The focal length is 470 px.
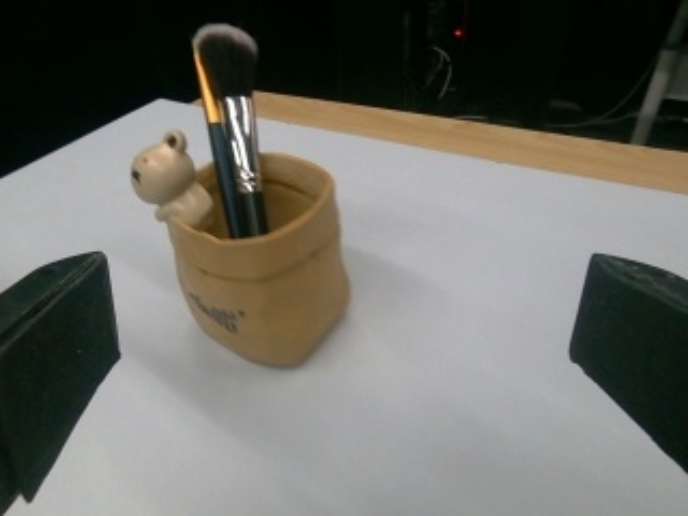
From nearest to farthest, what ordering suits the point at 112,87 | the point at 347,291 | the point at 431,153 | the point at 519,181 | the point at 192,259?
the point at 192,259 → the point at 347,291 → the point at 519,181 → the point at 431,153 → the point at 112,87

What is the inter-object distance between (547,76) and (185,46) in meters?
1.05

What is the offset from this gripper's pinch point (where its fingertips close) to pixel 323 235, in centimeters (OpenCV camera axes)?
(-0.8, -1.6, 7.7)

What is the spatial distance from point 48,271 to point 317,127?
415mm

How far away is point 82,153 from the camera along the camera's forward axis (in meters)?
0.44

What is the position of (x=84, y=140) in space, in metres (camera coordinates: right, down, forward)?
(-0.269, -0.122, 0.462)

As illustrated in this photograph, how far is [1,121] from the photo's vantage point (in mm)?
926

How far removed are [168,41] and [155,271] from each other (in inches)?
46.13

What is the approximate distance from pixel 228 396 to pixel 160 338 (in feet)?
0.19

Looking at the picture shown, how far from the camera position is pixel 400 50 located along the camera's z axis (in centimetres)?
143.5

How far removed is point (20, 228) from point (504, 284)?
34.7 cm

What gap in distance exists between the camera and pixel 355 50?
1332mm

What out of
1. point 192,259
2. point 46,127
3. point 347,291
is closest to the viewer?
point 192,259

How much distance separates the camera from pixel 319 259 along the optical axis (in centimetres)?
19.5

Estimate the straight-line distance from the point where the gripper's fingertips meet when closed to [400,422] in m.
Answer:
0.10

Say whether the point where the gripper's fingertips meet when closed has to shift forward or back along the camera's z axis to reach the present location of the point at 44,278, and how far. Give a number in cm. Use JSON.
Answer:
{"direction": "back", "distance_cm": 4.1}

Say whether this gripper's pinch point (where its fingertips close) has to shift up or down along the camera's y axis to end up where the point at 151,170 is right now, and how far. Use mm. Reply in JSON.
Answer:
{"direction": "up", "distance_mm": 41}

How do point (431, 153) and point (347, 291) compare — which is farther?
point (431, 153)

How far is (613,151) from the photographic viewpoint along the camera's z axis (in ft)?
1.24

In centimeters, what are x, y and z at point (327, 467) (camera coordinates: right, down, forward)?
(-0.7, 8.2, 18.1)

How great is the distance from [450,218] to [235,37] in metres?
0.17

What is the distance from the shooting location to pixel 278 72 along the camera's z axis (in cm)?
144.1

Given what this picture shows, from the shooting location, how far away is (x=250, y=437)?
0.19 meters

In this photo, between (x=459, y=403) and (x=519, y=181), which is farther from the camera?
(x=519, y=181)

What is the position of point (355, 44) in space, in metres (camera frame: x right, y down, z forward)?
(0.031, -0.604, 1.322)

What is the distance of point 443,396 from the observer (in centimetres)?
20.2

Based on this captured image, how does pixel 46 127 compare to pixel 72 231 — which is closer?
pixel 72 231
